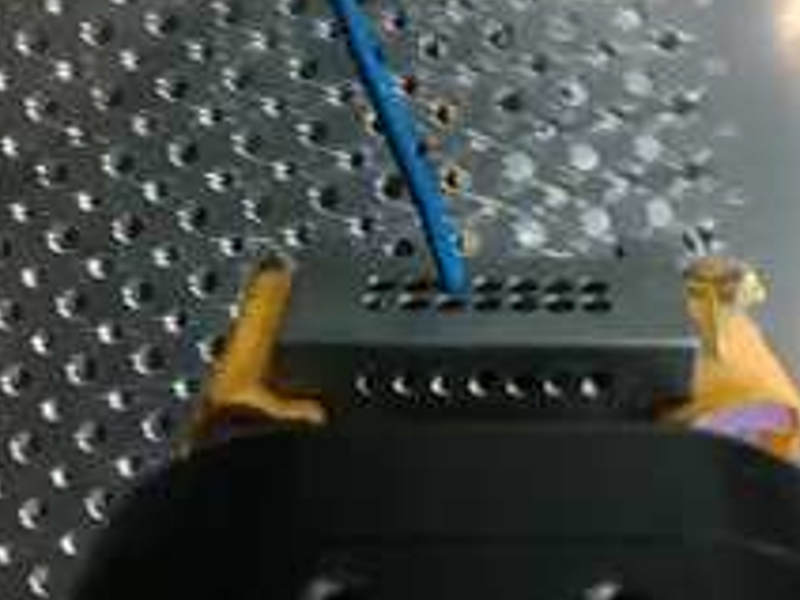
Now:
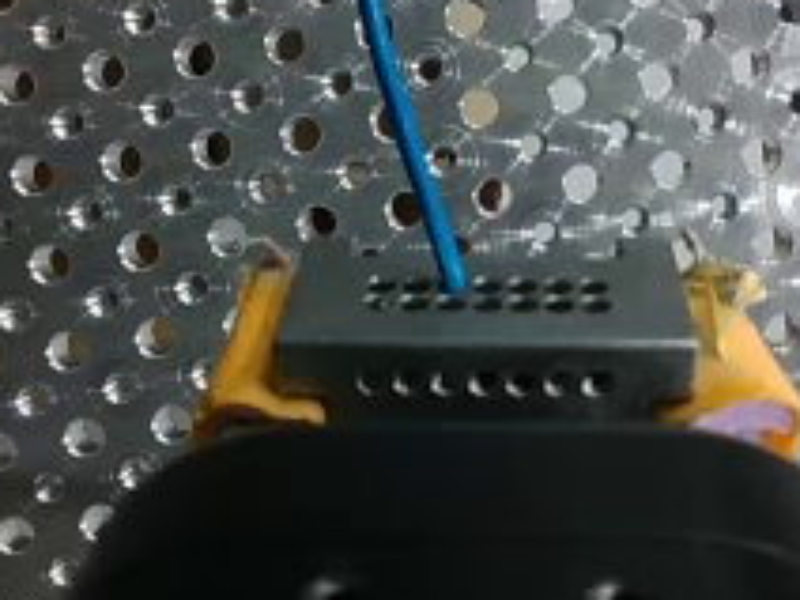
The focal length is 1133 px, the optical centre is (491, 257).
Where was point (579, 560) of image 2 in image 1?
on the gripper
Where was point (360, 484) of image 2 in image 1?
on the gripper
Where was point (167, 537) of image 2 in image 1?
on the gripper
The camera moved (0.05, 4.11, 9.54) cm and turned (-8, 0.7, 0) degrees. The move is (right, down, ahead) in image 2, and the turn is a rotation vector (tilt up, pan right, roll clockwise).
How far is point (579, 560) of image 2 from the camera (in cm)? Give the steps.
In image 1: it moves with the camera, so can't triangulate
Estimated depth ≈ 7.6 cm
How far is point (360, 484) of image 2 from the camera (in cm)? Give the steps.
In image 1: it moves with the camera, so can't triangulate
Estimated depth ≈ 8.2 cm
